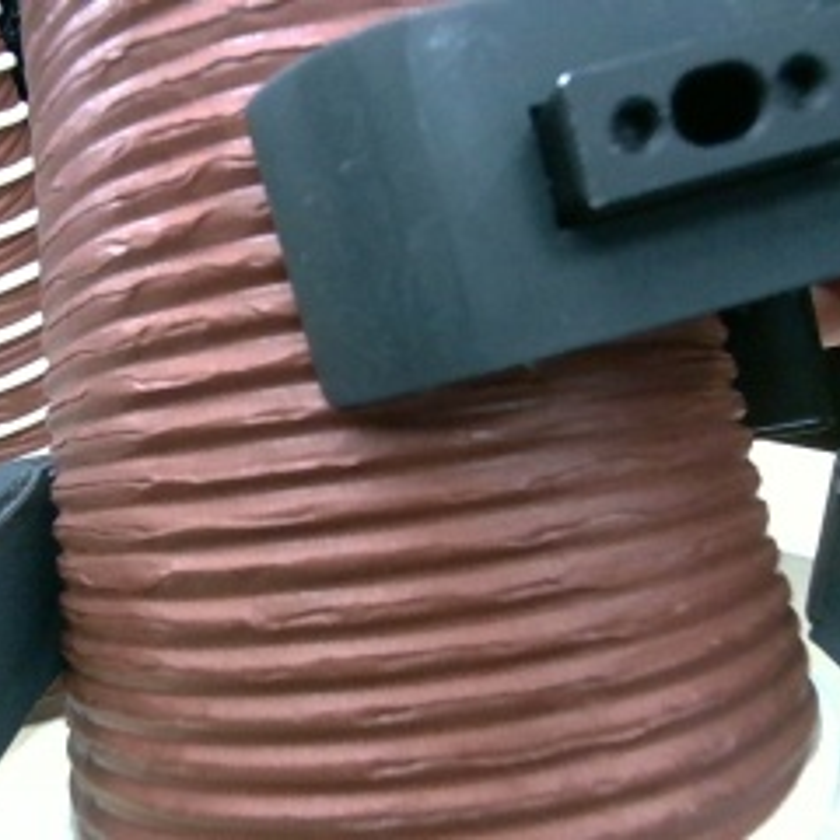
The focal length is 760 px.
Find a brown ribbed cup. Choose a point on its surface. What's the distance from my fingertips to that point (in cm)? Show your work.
Where the fingertips would meet: pixel (446, 470), depth ~ 11.4 cm
Brown ribbed cup: pixel (435, 628), depth ~ 6.8 cm
Ahead = object depth - fingertip depth = 6.8 - 11.4 = -4.6 cm
Right of the fingertips ~ -0.5 cm
Down from the fingertips ~ 1.1 cm
Straight-line distance = sqrt(ahead**2 + right**2 + down**2) = sqrt((-4.6)**2 + (-0.5)**2 + 1.1**2) = 4.8 cm
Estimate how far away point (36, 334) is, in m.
0.233
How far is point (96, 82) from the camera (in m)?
0.078
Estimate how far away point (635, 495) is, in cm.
7.3
